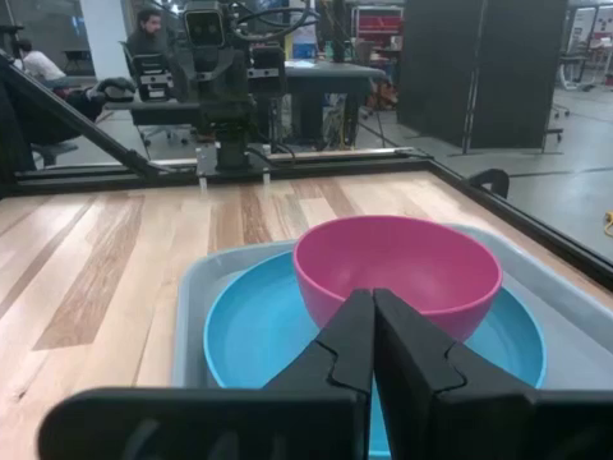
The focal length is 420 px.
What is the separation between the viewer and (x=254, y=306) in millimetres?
373

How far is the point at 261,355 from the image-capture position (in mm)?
324

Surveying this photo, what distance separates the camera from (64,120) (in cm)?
67.2

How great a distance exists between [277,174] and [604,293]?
1.686 ft

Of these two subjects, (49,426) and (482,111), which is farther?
(482,111)

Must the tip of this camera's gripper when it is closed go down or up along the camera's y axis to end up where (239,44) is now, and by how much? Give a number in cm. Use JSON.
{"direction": "up", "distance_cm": 26.0}

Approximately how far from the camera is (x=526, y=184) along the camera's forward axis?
3.022m

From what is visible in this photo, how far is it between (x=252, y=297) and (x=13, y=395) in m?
0.186

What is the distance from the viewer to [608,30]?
4220mm

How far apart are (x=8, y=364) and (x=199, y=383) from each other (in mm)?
162

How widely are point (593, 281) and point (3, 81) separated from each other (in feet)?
2.815

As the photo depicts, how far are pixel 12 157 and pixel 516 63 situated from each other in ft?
12.189

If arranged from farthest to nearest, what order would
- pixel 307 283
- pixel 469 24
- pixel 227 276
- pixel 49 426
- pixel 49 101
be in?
1. pixel 469 24
2. pixel 49 101
3. pixel 227 276
4. pixel 307 283
5. pixel 49 426

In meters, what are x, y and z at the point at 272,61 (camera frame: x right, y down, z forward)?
(-0.043, -0.218, 0.542)

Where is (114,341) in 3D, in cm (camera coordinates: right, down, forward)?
(-16.1, 9.4, 35.7)

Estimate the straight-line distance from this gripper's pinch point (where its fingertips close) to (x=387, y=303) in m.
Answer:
0.015

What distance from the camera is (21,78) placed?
64.9 centimetres

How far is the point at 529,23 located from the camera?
128.27 inches

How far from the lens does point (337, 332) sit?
0.255ft

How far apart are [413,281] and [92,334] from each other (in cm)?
28.0

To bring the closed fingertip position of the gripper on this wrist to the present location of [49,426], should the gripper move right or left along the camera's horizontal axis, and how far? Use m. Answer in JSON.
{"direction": "left", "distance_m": 0.039}

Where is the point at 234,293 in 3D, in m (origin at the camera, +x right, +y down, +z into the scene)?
(-0.062, 0.055, 0.363)

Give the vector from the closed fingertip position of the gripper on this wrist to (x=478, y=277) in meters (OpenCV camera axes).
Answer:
(0.112, 0.017, 0.196)

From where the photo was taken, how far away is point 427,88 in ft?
12.577

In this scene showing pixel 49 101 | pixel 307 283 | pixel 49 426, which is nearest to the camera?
pixel 49 426

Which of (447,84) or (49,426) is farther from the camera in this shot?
(447,84)
